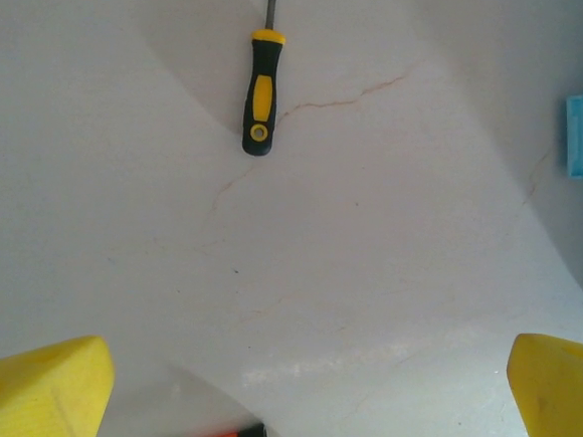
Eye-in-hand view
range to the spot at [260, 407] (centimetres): 24.0
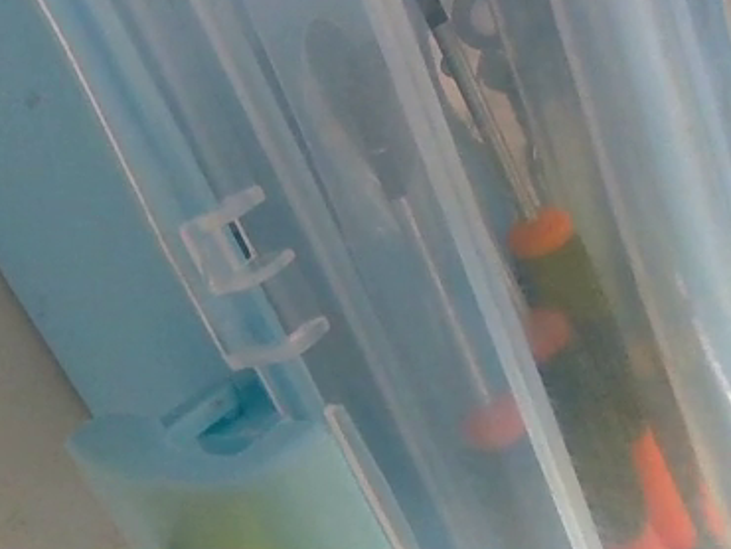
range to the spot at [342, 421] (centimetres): 10.3
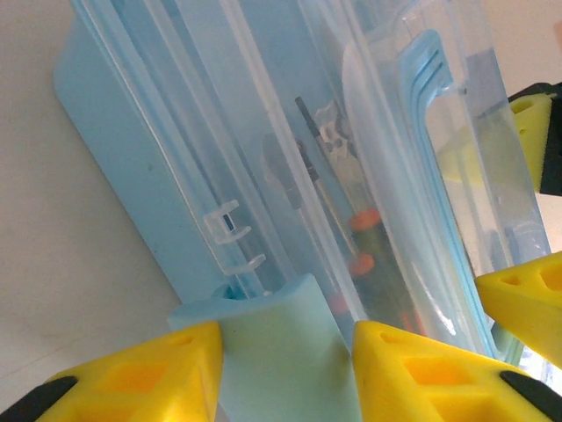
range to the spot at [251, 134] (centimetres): 10.1
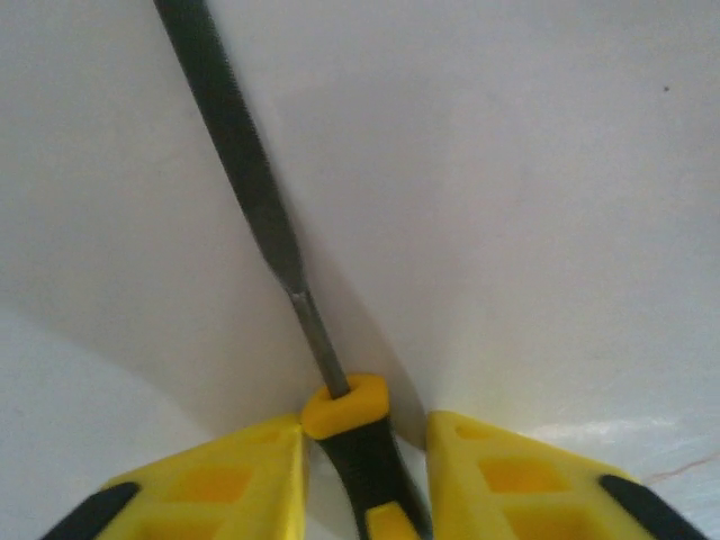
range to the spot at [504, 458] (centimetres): 7.0
